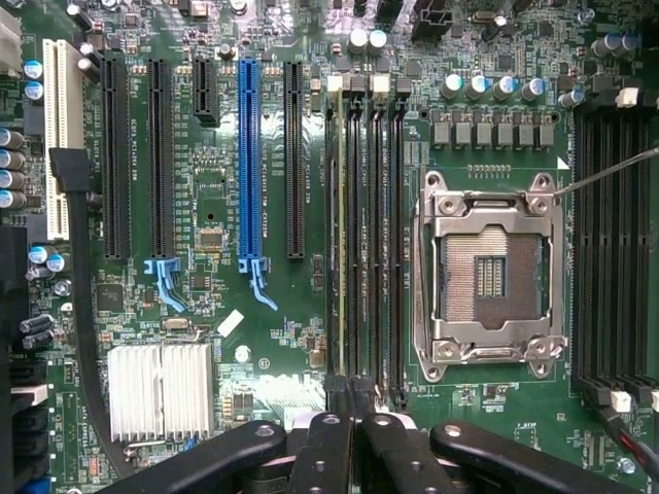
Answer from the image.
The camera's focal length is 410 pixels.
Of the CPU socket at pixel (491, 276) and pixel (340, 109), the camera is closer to pixel (340, 109).
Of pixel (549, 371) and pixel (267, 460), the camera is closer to pixel (267, 460).
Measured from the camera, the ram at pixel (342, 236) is nineteen centimetres away.
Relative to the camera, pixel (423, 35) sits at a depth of nineteen centimetres.
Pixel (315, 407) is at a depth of twenty centimetres.
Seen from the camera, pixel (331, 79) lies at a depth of seventeen centimetres.
